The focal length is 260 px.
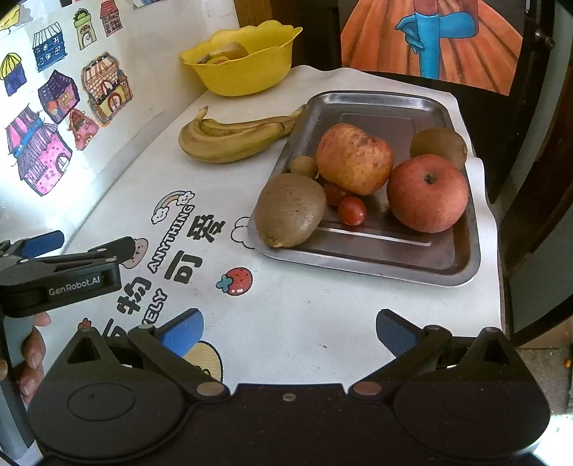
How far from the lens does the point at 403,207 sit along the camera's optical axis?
8.04 inches

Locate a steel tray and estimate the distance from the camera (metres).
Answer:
(376, 258), 0.213 metres

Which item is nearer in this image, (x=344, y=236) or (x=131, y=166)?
(x=344, y=236)

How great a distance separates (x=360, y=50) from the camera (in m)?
0.607

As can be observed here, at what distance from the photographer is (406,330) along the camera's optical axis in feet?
0.308

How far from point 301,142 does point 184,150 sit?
5.82 inches

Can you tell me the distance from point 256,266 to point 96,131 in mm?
311

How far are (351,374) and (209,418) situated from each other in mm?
146

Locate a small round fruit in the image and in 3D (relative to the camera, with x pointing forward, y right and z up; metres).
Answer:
(304, 165), at (0.262, 0.015, 0.082)

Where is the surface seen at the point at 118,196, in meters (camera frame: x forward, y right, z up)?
(0.317, -0.241, 0.071)

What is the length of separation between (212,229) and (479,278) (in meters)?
0.255

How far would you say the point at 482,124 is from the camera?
0.700 meters

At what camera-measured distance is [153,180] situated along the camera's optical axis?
322 millimetres

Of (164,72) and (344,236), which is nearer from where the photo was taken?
(344,236)

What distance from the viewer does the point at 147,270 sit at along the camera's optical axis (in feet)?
0.784

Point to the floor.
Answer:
(537, 362)

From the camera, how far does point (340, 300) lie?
200 millimetres

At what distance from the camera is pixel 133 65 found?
30.0 cm

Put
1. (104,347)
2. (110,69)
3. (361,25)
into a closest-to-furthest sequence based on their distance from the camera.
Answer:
(104,347)
(110,69)
(361,25)

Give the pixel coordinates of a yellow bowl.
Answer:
(247, 61)

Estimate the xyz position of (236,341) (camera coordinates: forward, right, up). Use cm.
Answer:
(19.2, -4.0, -7.2)
